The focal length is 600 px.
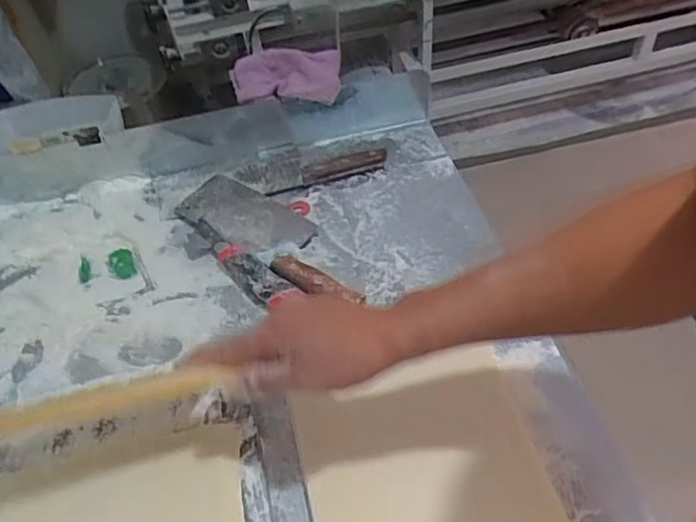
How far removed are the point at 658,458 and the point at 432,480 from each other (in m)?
1.18

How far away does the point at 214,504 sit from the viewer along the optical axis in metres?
0.54

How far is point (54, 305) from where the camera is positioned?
745 millimetres

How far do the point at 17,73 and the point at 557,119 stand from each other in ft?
6.36

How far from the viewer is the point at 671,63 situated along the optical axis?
2.39 m

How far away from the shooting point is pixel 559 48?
210.8 cm

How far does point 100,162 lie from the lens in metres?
0.86

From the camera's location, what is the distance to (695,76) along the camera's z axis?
8.170 feet

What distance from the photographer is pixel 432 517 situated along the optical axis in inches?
22.33

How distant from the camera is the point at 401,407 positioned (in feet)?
2.01

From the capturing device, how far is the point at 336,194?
2.812 ft

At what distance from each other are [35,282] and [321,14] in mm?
1160

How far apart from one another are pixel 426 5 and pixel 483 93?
2.046 feet

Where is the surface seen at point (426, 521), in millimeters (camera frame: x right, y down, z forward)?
(74, 245, 565)

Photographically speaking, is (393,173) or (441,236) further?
(393,173)

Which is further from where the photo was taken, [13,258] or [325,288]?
[13,258]

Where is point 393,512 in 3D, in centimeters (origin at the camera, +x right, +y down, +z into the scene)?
(4.3, 23.7, 56.7)

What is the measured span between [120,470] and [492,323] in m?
0.37

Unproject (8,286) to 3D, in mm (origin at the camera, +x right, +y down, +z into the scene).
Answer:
(-428, 32, 770)

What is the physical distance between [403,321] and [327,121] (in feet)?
1.75

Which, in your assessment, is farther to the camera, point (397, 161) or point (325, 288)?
point (397, 161)

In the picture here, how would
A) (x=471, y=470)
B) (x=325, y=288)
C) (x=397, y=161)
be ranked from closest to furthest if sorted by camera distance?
1. (x=471, y=470)
2. (x=325, y=288)
3. (x=397, y=161)

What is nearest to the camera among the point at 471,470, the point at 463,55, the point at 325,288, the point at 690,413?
the point at 471,470
